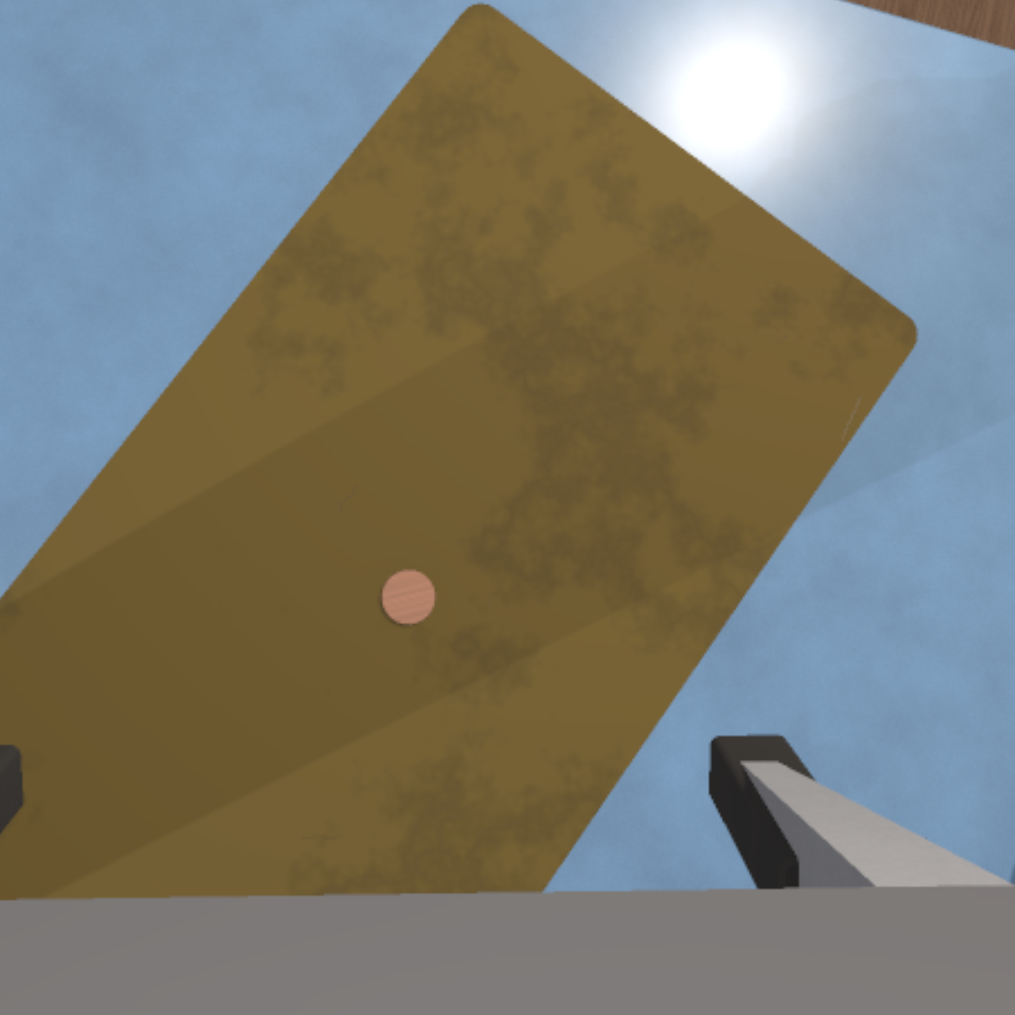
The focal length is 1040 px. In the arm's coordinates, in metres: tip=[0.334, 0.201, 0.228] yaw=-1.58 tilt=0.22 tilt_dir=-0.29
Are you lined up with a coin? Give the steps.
Coin: pixel (408, 597)
Going straight down, the gripper lands at: (377, 576)
Gap right in the image ≈ 0.012 m
Gap up in the image ≈ -0.009 m
Image right, in the arm's axes = (cos(yaw), sin(yaw)) = (cos(-1.58), sin(-1.58)) = (-0.009, -1.000)
Image up, in the arm's axes = (-sin(yaw), cos(yaw)) = (1.000, -0.009)
Move = gap right * image right + gap up * image up = 0.012 * (-0.009, -1.000) + (-0.009) * (1.000, -0.009) = (-0.009, -0.012) m
Target = tip + move = (0.334, 0.201) + (-0.009, -0.012) = (0.325, 0.189) m
Length of the move = sqrt((-0.009)^2 + (-0.012)^2) = 0.015 m
Lined up (within 0.02 m)? 0.015 < 0.02, so yes
